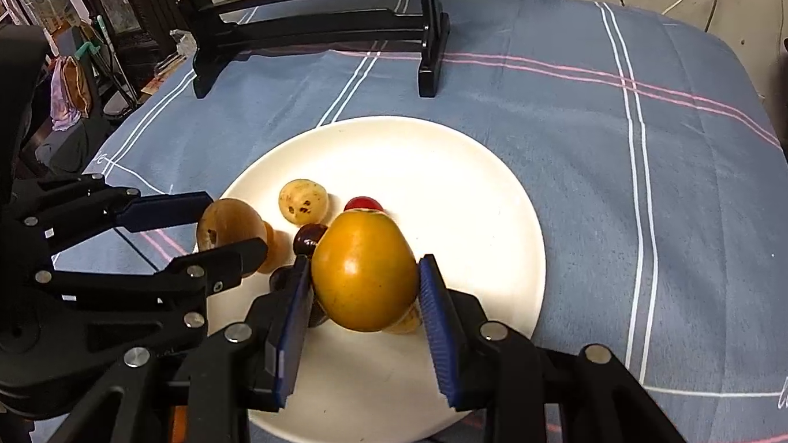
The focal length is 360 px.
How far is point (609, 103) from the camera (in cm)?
27.7
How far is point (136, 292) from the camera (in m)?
0.098
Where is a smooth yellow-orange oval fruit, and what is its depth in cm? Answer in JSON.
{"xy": [364, 272], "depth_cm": 10.2}
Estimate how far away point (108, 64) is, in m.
1.568
